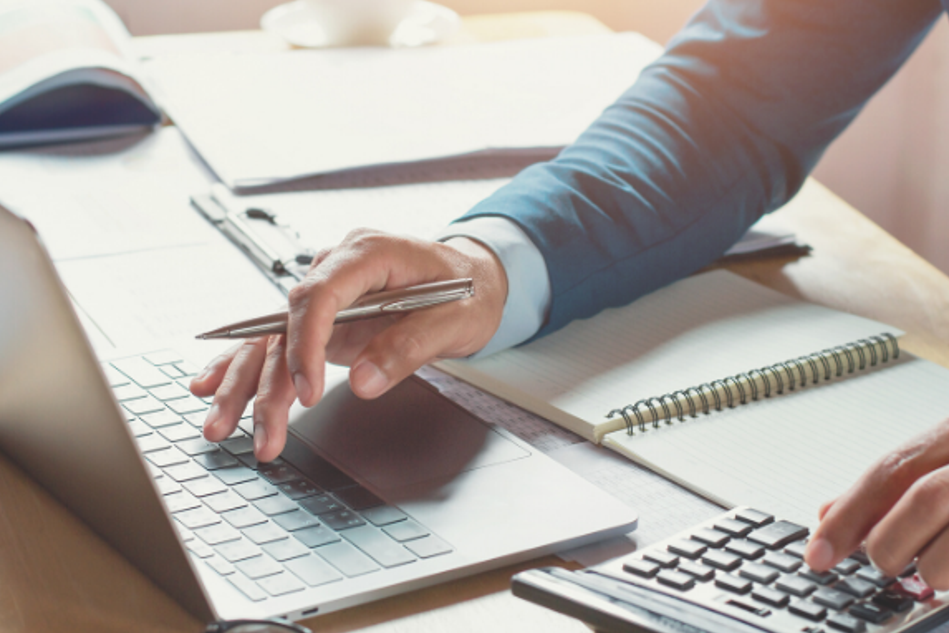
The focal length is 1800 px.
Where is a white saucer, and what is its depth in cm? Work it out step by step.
Pixel: (401, 37)
Opposite edges: (259, 24), (459, 25)
Size in pixels = sqrt((459 - 259)^2 + (25 - 24)^2) = 200 px
Actual size ≈ 17.0 cm
Depth = focal length * actual size / size in pixels = 1800 * 17.0 / 200 = 153.0 cm
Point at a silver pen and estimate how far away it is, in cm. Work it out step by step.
Pixel: (355, 310)
Opposite edges: (196, 337), (471, 287)
Size in pixels = sqrt((471 - 196)^2 + (337 - 287)^2) = 280 px
Actual size ≈ 13.7 cm
Depth = focal length * actual size / size in pixels = 1800 * 13.7 / 280 = 88.1 cm
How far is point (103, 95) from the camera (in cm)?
127.9
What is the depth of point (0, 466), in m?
0.837
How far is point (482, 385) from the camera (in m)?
0.920
